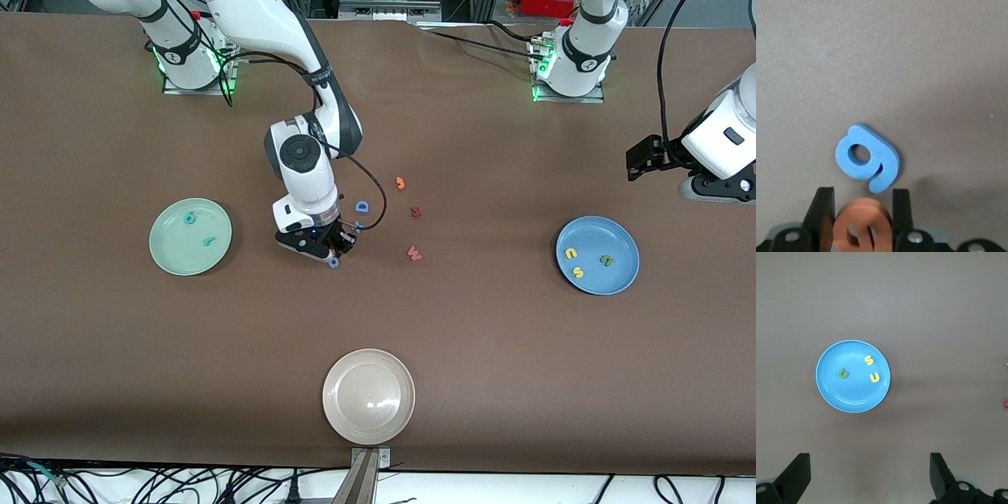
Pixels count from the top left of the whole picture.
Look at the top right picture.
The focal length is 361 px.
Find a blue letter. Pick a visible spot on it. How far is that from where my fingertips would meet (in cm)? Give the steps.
Where the fingertips would meet: pixel (864, 210), depth ≈ 16.4 cm
Blue letter: pixel (865, 158), depth ≈ 18.6 cm
Forward = object depth - fingertip depth = 18.6 - 16.4 = 2.2 cm
Right of the fingertips ≈ -0.1 cm
Down from the fingertips ≈ -1.9 cm
Straight-line distance = √(forward² + right² + down²) = √(2.2² + (-0.1)² + (-1.9)²) = 2.9 cm
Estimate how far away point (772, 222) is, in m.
0.19
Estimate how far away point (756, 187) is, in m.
0.20
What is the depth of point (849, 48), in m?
0.19
